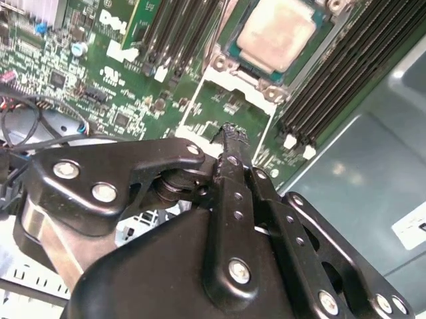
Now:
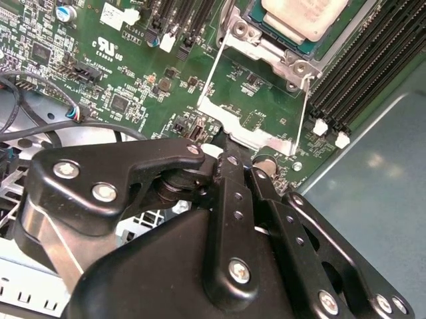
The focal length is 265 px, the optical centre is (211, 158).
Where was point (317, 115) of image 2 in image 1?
[287, 132]
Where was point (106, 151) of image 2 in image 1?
on the gripper
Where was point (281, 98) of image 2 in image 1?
[257, 116]
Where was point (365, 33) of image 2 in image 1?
[324, 65]
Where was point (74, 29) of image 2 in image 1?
[85, 60]
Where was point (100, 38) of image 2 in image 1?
[106, 67]
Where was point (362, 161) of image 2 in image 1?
[328, 169]
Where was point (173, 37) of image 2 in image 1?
[166, 69]
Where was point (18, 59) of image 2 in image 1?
[38, 83]
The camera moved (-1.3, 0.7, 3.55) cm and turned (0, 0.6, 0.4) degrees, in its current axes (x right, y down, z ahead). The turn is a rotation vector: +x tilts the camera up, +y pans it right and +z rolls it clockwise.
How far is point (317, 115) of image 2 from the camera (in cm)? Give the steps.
Match in image 1: (287, 132)
Lens distortion: small
With the camera's turn undone = (287, 132) rotated by (0, -0.6, -0.4) degrees = (284, 132)
Parallax in x = 284 - 317 = -33 px
Pixels from centre = 284 - 211 = 73 px
Depth = (focal length × move right - pixels from centre × move ahead) / parallax = (265 × (-1.3) - 73 × 3.55) / (-33) = (-344.5 - 259.15) / (-33) = -603.65 / (-33) = 18.3 cm
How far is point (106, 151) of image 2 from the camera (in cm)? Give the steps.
Match in image 1: it moves with the camera, so can't triangulate
Depth ≈ 8.4 cm
